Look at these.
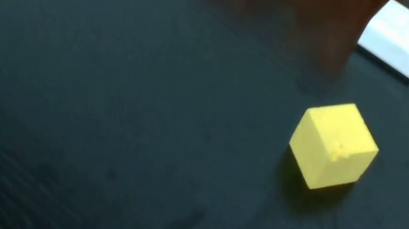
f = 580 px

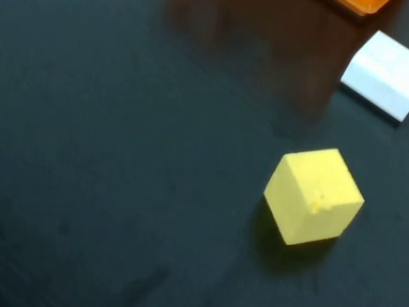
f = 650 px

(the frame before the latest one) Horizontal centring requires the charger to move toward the left.
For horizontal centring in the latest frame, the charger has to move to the left.
